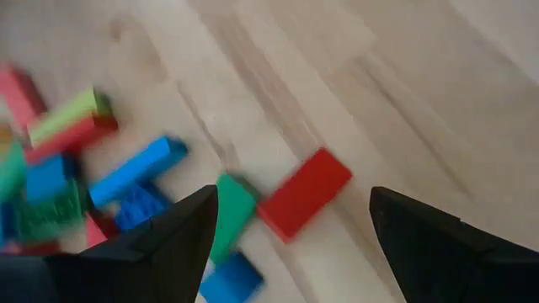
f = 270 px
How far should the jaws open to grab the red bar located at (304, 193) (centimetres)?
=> 2.7 cm
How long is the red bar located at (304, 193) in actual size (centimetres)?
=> 5.9 cm
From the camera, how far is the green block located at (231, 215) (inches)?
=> 6.9 in
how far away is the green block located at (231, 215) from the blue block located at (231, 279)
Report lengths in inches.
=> 1.6 in
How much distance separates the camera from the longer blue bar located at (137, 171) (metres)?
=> 0.193 m
